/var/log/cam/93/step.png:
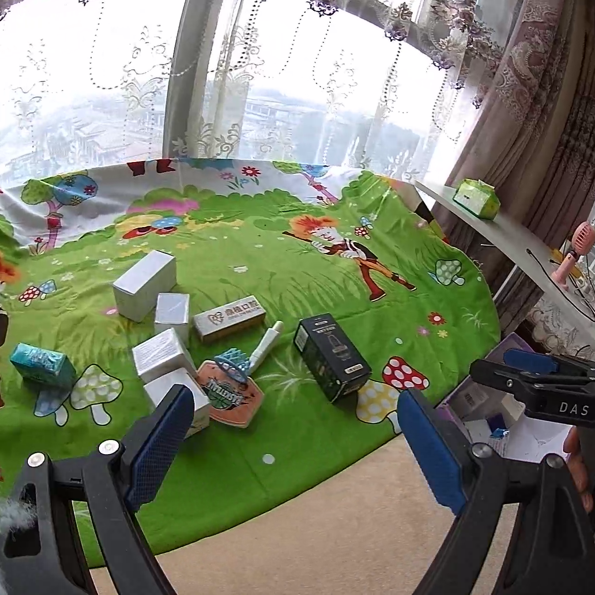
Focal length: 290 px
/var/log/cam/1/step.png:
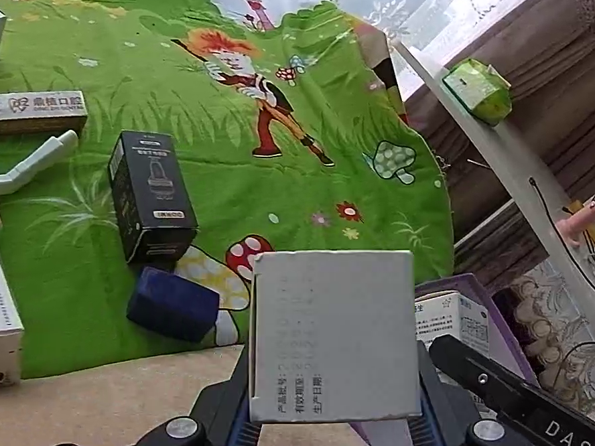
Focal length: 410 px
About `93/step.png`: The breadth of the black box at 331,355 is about 5.3 cm.
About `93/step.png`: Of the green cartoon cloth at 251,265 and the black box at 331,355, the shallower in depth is the black box.
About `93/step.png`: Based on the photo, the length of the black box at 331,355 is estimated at 8.9 cm.
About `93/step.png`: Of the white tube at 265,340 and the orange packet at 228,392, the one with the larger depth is the white tube.
